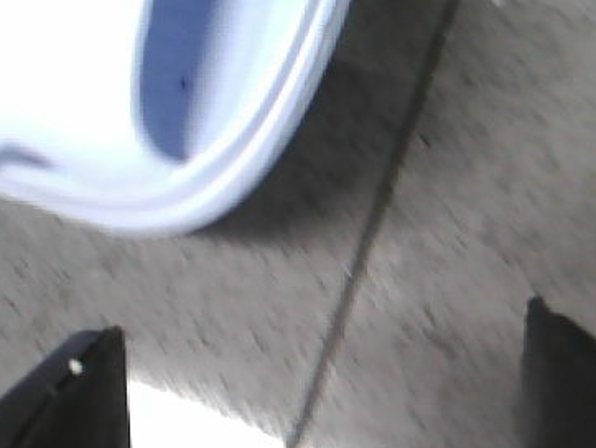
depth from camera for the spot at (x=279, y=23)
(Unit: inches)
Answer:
7.8
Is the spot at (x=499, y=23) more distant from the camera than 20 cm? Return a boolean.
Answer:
true
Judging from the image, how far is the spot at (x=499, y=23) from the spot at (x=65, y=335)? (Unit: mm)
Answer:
183
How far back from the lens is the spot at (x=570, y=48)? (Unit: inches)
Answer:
10.1
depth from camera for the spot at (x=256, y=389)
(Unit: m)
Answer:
0.263
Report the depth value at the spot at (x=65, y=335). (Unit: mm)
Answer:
288
